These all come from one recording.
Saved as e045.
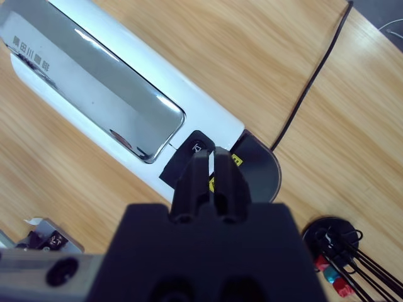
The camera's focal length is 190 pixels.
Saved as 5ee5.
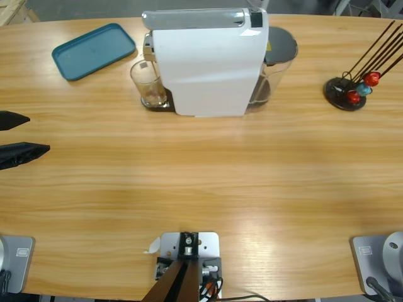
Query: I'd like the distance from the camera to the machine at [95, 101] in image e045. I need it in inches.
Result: The depth of the machine at [95, 101] in image e045 is 5 inches.
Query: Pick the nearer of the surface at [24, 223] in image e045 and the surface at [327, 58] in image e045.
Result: In the comparison between the surface at [24, 223] in image e045 and the surface at [327, 58] in image e045, the closer to the camera is the surface at [327, 58] in image e045.
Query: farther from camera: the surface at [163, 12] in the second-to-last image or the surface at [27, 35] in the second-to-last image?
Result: From the camera's viewpoint, the farther of the surface at [163, 12] in the second-to-last image and the surface at [27, 35] in the second-to-last image is the surface at [163, 12] in the second-to-last image.
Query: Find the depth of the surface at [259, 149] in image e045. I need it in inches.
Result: The surface at [259, 149] in image e045 is at a depth of 7 inches.
